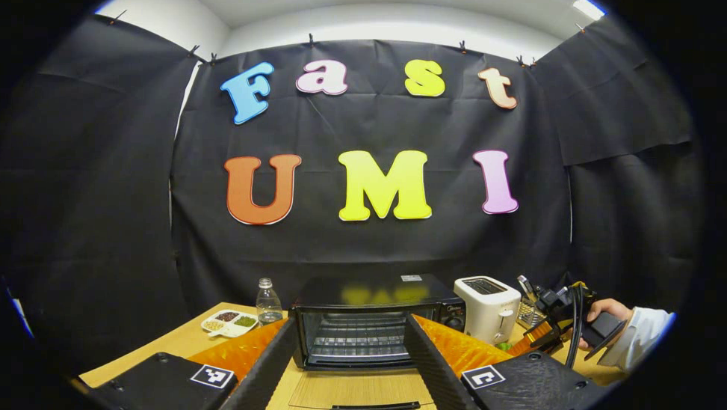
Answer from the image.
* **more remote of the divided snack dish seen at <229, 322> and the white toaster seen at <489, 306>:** The divided snack dish
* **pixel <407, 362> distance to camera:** 37.2 centimetres
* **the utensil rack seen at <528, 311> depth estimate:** 48.2 centimetres
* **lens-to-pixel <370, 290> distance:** 45.6 centimetres
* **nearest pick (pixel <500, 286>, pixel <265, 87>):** Pixel <500, 286>
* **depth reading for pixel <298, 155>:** 85.5 centimetres
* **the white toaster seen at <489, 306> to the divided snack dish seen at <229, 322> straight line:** 68.2 centimetres
